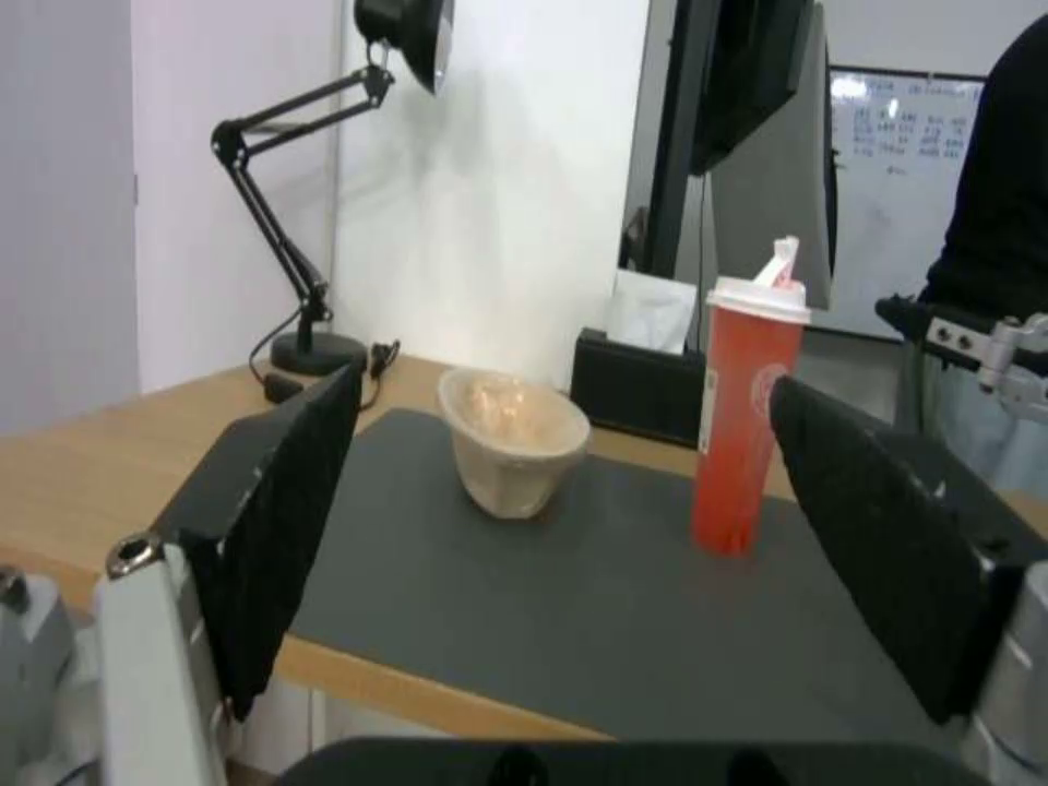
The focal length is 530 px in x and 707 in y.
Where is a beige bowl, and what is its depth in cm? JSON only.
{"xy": [525, 456], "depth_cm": 42.9}
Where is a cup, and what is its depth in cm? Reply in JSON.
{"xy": [759, 323], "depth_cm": 44.1}
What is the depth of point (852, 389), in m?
2.69
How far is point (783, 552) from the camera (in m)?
0.50
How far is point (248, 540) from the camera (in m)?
0.08
